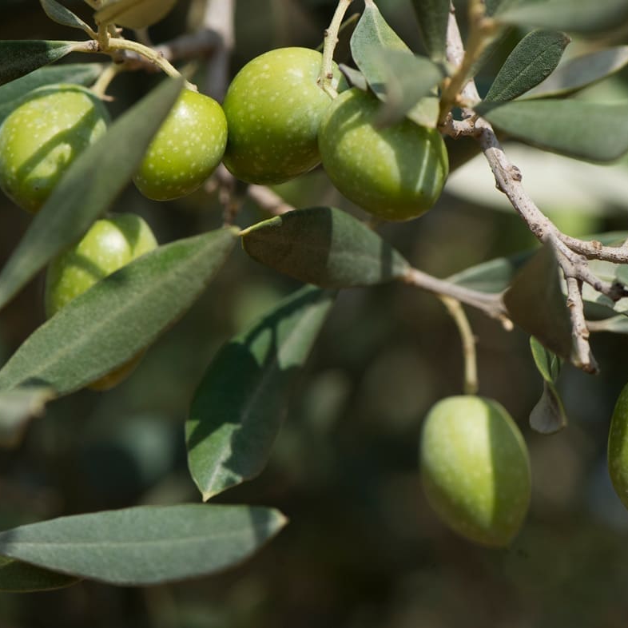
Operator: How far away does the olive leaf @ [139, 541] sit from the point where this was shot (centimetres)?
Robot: 20.9
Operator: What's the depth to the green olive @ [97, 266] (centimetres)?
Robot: 23.1
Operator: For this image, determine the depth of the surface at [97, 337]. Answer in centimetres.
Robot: 21.4
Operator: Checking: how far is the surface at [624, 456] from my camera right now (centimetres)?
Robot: 21.6
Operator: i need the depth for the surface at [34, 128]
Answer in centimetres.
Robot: 22.5
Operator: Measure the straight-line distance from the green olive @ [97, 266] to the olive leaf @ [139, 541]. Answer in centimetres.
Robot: 4.3
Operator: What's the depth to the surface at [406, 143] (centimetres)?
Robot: 21.1
